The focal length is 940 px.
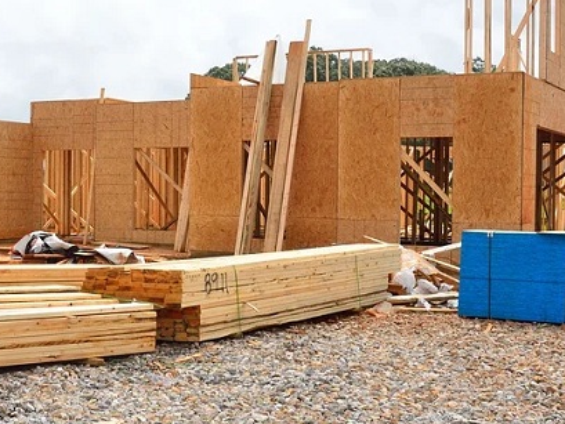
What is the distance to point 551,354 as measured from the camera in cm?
922

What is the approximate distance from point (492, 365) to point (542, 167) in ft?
45.1

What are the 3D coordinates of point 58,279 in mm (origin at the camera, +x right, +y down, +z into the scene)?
(-2282, 693, 9497)

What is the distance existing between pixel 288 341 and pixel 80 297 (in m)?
2.13

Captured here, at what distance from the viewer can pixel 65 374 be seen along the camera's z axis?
25.2 ft

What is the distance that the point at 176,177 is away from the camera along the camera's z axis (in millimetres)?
21687

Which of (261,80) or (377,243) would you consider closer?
(377,243)

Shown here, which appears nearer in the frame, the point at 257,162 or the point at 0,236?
the point at 257,162

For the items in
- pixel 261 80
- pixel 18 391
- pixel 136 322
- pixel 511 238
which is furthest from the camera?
pixel 261 80

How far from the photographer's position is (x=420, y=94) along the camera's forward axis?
1560 cm

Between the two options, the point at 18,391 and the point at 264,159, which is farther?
the point at 264,159

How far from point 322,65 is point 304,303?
33333 mm

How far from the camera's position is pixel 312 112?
645 inches

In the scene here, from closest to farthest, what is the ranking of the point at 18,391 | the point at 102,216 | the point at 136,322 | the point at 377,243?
the point at 18,391, the point at 136,322, the point at 377,243, the point at 102,216

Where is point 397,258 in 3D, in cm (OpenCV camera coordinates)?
(154, 64, 1301)

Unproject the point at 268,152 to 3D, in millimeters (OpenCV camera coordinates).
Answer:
(-263, -1113, 17717)

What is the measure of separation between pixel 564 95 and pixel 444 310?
7429mm

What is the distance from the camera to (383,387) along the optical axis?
7.53m

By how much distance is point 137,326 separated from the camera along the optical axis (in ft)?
28.0

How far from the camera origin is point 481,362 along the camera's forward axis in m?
8.67

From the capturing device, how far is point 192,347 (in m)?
9.07

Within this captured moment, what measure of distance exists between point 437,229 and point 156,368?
12.2m

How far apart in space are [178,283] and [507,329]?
3.99 metres
